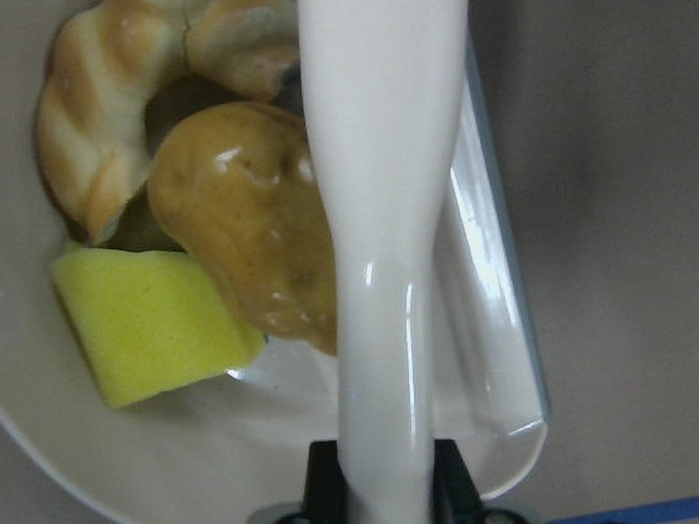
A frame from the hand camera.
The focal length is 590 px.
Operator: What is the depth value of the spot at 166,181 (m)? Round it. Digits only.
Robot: 0.15
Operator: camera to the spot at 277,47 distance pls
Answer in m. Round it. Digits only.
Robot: 0.16
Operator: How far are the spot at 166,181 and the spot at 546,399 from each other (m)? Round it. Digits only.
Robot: 0.17
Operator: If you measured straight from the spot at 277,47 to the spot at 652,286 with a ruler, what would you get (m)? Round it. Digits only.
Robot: 0.16
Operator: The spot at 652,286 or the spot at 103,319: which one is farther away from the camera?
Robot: spot at 652,286
